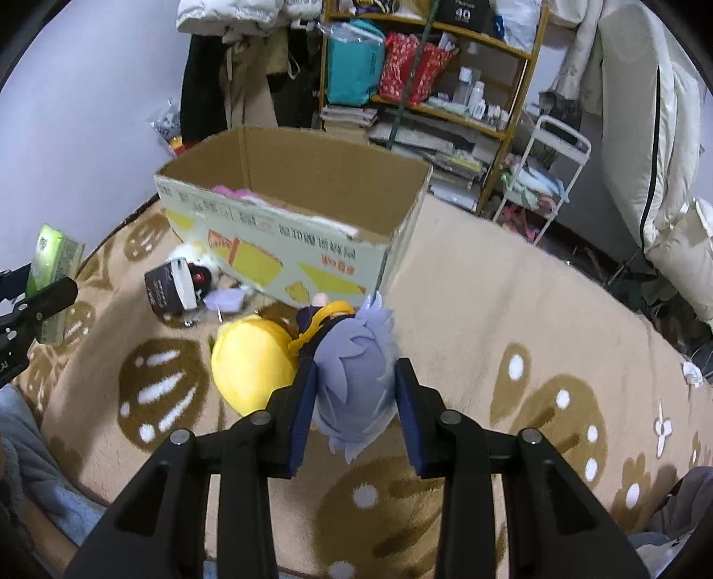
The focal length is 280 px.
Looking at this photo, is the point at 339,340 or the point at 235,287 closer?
the point at 339,340

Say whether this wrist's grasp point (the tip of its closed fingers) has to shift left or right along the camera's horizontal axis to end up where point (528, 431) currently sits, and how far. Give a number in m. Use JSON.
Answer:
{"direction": "right", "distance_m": 0.051}

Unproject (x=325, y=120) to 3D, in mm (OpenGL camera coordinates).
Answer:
(-108, 646, -861)

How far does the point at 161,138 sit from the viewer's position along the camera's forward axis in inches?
30.99

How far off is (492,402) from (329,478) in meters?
0.16

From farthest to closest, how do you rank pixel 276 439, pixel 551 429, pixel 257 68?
1. pixel 257 68
2. pixel 551 429
3. pixel 276 439

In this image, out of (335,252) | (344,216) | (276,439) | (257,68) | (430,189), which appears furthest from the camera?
(430,189)

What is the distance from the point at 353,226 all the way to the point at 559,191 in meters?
0.81

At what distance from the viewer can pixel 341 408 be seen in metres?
0.11

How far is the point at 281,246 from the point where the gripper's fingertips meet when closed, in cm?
11.0

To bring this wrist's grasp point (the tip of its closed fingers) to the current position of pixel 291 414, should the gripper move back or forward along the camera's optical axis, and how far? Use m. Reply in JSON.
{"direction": "back", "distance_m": 0.050}

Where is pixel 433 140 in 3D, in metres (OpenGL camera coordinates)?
(0.284, 0.564, -0.858)

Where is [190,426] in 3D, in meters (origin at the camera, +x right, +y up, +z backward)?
(-0.142, -0.113, -0.187)

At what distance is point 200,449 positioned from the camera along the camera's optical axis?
63 mm

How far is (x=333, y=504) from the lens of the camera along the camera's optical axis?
16.7cm

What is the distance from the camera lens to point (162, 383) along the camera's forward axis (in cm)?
20.0

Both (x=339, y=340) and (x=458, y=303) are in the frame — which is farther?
(x=458, y=303)

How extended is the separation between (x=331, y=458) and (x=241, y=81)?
107.7 centimetres

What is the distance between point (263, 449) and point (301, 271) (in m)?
0.15

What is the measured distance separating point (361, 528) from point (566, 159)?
1.18 m

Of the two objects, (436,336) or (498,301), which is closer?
(436,336)

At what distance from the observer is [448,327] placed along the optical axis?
0.27 meters

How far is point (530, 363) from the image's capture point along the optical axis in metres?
0.25

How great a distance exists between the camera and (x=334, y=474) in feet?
0.59

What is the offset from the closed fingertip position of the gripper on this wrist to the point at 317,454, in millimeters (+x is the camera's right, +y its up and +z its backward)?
(-31, -88, -60)

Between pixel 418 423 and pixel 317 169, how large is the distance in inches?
11.52

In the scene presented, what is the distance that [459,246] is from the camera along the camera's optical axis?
0.34 m
